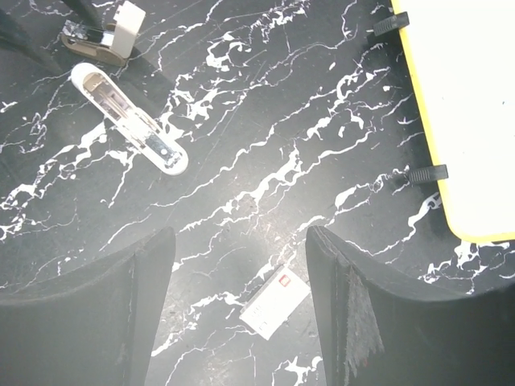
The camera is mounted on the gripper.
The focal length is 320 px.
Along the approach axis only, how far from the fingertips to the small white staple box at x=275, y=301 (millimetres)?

17

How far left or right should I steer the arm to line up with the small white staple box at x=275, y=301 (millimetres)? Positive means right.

23

